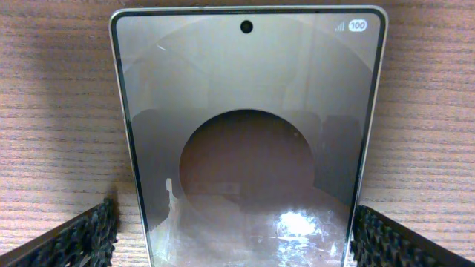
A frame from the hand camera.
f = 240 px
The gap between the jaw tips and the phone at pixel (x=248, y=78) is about 2.2 inches.
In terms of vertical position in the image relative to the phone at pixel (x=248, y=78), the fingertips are further down.
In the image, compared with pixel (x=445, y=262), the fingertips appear higher.
